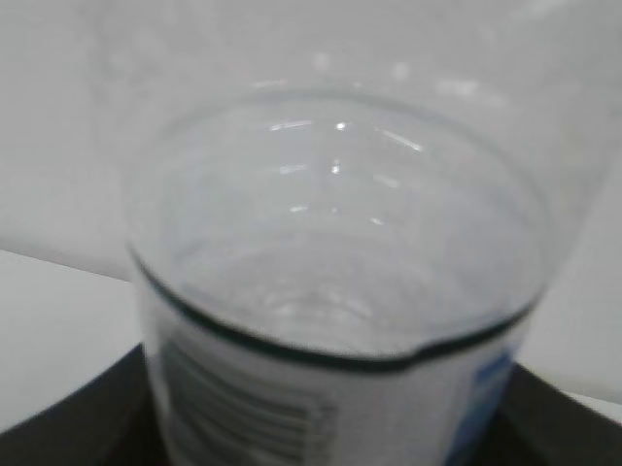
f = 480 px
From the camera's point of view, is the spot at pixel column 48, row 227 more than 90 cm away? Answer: No
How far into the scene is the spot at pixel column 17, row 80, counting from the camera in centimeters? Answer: 39.5 cm
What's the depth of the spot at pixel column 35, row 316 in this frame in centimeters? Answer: 41.2 cm
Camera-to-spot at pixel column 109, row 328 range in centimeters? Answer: 40.7 cm
